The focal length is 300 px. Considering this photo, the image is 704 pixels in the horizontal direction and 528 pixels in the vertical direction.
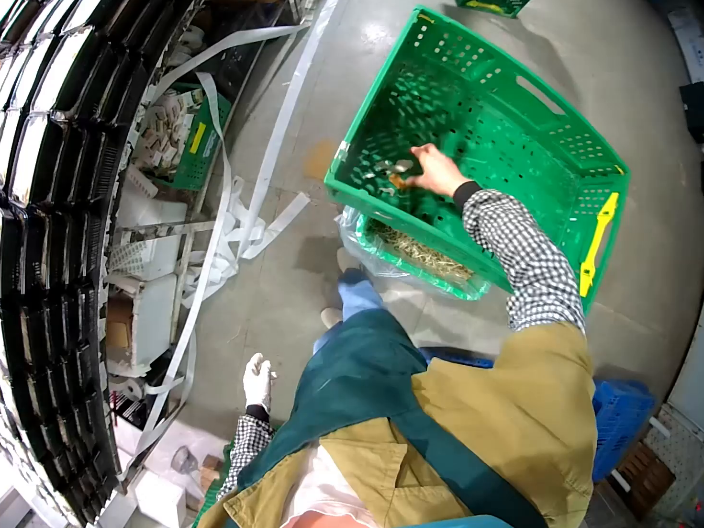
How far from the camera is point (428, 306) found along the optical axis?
140.5 cm

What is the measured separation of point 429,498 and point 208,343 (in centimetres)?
150.0

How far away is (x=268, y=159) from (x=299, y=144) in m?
0.16

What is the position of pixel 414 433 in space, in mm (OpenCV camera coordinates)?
(59, 151, 230)

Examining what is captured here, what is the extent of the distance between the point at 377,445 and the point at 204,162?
3.856ft

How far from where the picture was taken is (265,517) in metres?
0.16

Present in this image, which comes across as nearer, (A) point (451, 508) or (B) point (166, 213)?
(A) point (451, 508)

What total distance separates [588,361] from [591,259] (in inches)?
18.11

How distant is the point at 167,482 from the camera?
1.52 metres

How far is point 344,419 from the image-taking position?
10.74 inches

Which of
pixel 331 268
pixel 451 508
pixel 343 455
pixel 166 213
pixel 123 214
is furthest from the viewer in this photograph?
pixel 331 268

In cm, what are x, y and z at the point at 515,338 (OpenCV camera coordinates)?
(17.2, 7.6, 26.8)

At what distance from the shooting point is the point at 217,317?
1.38 m

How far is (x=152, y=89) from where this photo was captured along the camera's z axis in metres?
0.50

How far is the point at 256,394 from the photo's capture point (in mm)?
540

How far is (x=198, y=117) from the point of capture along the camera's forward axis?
0.87m

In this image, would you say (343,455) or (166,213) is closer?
(343,455)

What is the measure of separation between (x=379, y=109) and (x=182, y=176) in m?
0.76

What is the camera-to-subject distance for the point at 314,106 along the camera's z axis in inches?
49.83

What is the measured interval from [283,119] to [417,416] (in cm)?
134.7

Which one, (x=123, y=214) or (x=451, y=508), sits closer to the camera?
(x=451, y=508)

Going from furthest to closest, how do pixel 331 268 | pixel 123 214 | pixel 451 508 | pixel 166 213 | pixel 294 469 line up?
pixel 331 268 > pixel 166 213 > pixel 123 214 > pixel 294 469 > pixel 451 508

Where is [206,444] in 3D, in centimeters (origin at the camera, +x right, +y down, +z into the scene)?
(-94.7, 120.4, 152.0)
